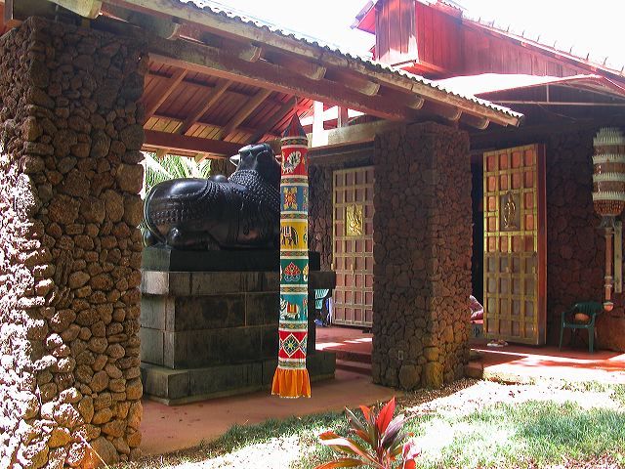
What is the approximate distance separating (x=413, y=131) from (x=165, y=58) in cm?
308

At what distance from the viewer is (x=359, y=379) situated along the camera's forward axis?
7.50m

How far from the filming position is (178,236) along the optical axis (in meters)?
6.32

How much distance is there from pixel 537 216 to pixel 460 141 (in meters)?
2.15

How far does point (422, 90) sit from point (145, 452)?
4.02 metres

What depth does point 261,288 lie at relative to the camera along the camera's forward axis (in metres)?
6.86

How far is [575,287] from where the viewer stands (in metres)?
8.52

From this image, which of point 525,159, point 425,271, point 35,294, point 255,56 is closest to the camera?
point 35,294

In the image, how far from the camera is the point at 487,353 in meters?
8.24

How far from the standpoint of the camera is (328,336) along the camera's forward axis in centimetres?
997

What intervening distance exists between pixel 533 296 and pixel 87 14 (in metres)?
6.92

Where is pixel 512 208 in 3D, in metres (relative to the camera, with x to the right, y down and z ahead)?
(2.87, -0.37, 8.98)

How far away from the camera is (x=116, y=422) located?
4203 mm

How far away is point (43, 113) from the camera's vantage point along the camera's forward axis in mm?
3943

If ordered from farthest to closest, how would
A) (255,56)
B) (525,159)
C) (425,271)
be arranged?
(525,159) > (425,271) > (255,56)

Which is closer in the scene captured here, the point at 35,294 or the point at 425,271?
the point at 35,294

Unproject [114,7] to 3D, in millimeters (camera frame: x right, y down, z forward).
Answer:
(-1340, -1538, 4242)

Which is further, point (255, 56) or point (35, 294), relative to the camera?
point (255, 56)

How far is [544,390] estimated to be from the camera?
652cm

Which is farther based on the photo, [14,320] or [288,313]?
[288,313]

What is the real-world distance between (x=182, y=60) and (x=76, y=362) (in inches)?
94.8

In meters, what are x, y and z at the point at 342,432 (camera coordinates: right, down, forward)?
(0.24, 1.57, 4.96)

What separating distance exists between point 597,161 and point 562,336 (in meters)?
2.37
